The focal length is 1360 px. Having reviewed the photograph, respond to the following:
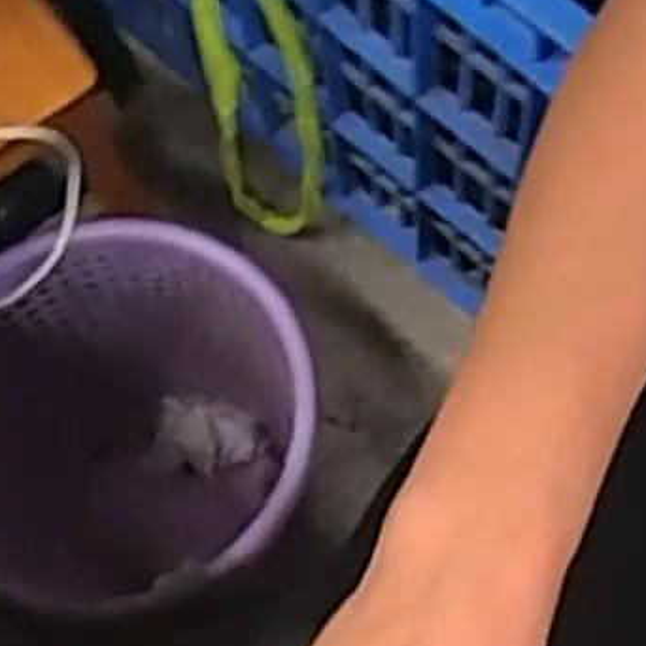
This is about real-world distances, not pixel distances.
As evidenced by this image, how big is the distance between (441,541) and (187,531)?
79.0 centimetres

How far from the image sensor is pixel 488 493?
39.5cm

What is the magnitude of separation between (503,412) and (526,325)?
0.028 meters

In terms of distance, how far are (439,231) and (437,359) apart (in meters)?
0.192

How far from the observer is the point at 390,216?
3.696ft

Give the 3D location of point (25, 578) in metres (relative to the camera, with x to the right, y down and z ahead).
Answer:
(-0.231, 0.200, 1.092)

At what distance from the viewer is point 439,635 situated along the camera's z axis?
0.383 metres

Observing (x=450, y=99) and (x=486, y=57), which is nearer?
(x=486, y=57)

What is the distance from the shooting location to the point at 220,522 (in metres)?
1.173

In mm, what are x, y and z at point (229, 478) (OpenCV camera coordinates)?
(-79, 133, 1179)

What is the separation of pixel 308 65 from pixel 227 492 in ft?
1.274

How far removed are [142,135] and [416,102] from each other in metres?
0.443

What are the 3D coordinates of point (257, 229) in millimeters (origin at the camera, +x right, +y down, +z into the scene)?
(-56, -82, 1210)

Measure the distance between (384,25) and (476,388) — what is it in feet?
1.582

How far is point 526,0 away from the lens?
2.204 ft

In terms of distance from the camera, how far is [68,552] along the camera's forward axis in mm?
1112

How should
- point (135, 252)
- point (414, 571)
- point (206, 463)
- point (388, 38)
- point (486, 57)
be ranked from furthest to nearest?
point (206, 463) → point (135, 252) → point (388, 38) → point (486, 57) → point (414, 571)

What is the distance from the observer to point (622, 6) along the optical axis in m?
0.433

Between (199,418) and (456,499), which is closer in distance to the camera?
(456,499)

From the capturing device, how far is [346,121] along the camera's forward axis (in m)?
1.017

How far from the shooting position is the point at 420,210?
1.048 m

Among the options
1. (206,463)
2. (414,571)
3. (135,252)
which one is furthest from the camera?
(206,463)

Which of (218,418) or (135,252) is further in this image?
(218,418)
